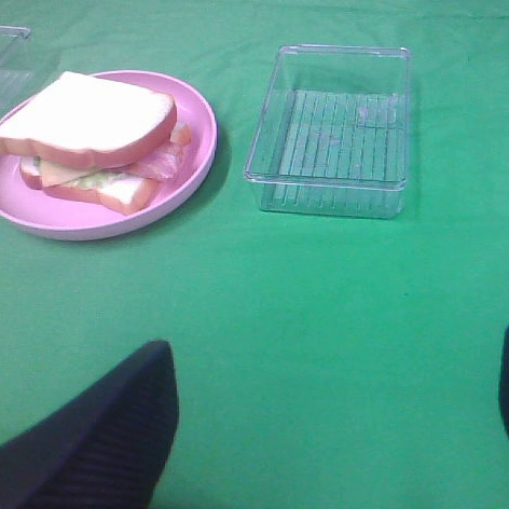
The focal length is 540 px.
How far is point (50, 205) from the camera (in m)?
0.462
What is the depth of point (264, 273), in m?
0.421
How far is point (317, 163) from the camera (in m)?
0.497
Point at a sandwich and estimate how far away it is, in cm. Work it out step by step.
Pixel: (93, 139)
Edges: (7, 119), (181, 162)
Apparent size = √((181 − 7)² + (162 − 119)²) = 179 px
Real size ≈ 14.8 cm
Distance from the camera = focal length × real size / apparent size = 540 × 14.8 / 179 = 44.6 cm
